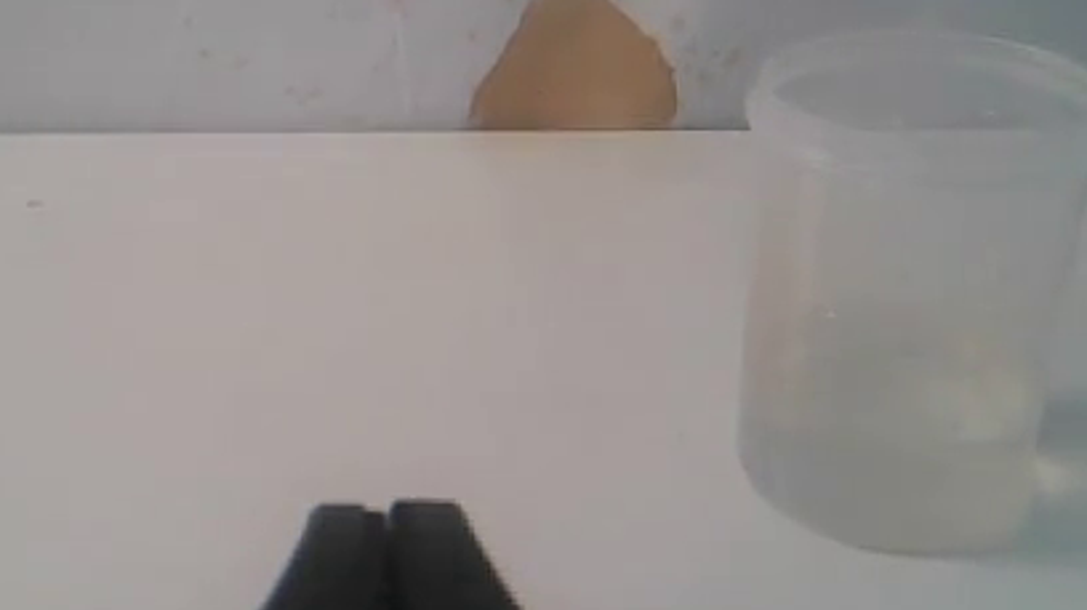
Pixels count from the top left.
Along whichever side is longest, how long is the frosted cup?
[A] 16.0 cm [B] 31.3 cm
=> A
Find the distance between the frosted cup and the camera.
[A] 51.9 cm [B] 36.7 cm
=> B
